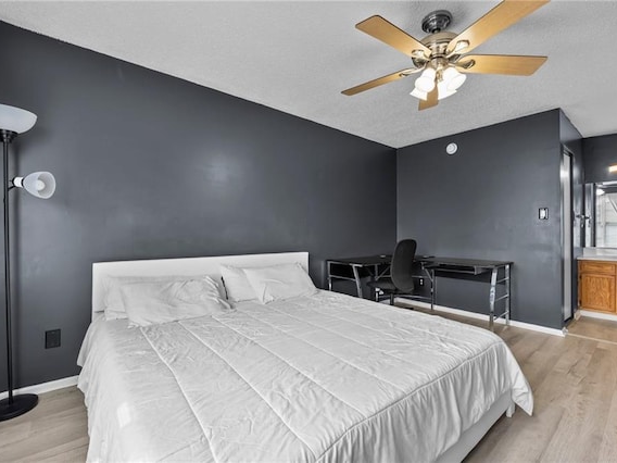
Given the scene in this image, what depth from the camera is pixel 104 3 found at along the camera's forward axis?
6.22 feet

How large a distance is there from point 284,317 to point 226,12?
212cm

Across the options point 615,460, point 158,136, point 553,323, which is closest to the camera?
point 615,460

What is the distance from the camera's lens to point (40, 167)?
2189mm

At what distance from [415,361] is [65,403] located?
7.61 ft

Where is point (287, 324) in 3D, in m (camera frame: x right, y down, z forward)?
(-0.15, 0.64, 2.05)

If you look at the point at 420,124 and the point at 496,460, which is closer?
the point at 496,460

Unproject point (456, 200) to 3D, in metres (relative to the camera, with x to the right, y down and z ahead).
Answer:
(2.19, -0.46, 4.38)

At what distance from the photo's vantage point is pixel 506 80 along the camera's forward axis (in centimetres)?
280

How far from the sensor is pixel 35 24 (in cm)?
210

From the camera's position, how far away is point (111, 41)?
89.3 inches

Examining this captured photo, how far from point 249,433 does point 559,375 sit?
2.82m

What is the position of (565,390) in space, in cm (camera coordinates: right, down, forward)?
(194, 120, 224)

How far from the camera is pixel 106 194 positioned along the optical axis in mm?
2432

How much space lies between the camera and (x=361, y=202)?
4.48 metres

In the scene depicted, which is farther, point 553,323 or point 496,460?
point 553,323

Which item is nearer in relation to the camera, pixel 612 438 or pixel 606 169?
pixel 612 438

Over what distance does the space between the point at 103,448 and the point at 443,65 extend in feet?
8.58

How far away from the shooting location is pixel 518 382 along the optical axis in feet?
5.86

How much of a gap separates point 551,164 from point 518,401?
2915 millimetres

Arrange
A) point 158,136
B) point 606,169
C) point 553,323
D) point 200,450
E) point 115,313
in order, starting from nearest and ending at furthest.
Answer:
1. point 200,450
2. point 115,313
3. point 158,136
4. point 553,323
5. point 606,169

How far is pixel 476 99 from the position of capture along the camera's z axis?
3.20 metres

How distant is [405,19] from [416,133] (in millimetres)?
2517
